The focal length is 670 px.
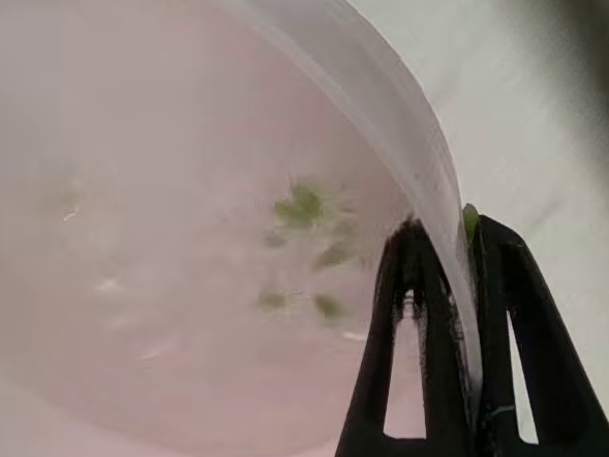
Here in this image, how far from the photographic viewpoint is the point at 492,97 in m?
0.295

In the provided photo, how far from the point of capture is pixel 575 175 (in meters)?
0.297

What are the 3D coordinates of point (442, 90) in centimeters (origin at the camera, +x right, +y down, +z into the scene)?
(6.3, -6.2, 30.0)

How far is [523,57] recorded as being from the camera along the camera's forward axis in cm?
28.5

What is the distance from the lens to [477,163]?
309 mm

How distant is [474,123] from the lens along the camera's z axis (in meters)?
0.302

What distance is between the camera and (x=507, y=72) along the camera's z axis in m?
0.289

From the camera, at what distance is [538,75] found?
0.939 feet

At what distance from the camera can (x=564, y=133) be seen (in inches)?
11.50

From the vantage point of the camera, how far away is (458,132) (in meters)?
0.305

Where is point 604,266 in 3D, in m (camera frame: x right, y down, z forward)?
(0.145, 0.018, 0.308)

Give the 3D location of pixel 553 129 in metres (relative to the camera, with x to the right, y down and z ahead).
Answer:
(0.113, -0.045, 0.293)
